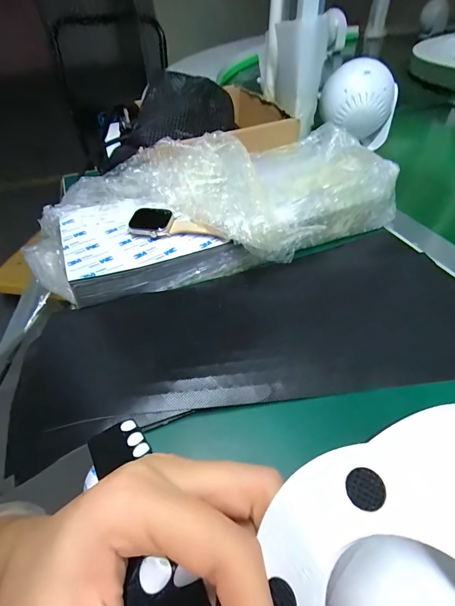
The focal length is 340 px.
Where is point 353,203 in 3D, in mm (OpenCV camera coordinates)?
(129, -102, 346)

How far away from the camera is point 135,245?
0.33m

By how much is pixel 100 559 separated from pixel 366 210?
1.182 feet

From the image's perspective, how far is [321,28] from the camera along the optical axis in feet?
1.45

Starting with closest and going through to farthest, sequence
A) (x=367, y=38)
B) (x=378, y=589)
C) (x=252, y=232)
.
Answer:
(x=378, y=589) → (x=252, y=232) → (x=367, y=38)

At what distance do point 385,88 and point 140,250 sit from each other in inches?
17.13

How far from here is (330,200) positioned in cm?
32.9

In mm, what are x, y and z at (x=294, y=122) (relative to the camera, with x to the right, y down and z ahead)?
(82, -223, 414)

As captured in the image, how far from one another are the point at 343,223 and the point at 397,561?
31.3 centimetres

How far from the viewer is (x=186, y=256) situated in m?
0.32

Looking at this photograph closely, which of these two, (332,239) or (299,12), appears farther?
(299,12)

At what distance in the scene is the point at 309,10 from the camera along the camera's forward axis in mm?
417

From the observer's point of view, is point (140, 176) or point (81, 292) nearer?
point (81, 292)

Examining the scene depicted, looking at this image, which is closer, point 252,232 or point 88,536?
point 88,536

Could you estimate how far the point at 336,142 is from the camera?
0.40 metres

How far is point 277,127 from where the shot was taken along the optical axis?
0.41 meters

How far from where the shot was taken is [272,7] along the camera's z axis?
18.29 inches

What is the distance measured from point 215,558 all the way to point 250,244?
0.24 m

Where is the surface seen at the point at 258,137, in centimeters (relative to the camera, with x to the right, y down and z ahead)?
(3.7, -20.1, 40.8)

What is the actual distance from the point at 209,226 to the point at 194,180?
62 millimetres

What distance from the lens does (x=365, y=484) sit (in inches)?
3.38

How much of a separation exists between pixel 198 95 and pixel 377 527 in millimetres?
440

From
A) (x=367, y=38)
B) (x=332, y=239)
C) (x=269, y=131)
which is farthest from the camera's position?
(x=367, y=38)
